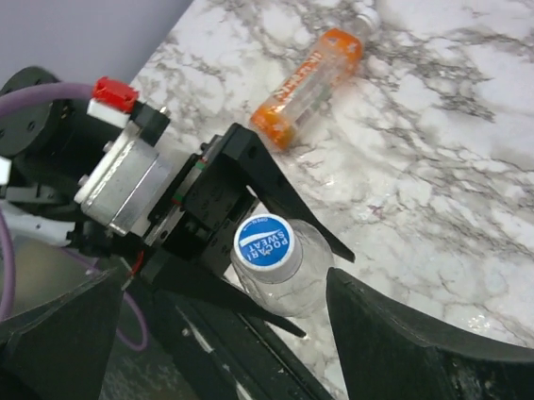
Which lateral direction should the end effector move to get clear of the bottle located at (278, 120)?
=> left
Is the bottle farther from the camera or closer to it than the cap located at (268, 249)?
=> farther
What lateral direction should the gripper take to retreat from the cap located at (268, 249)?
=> left
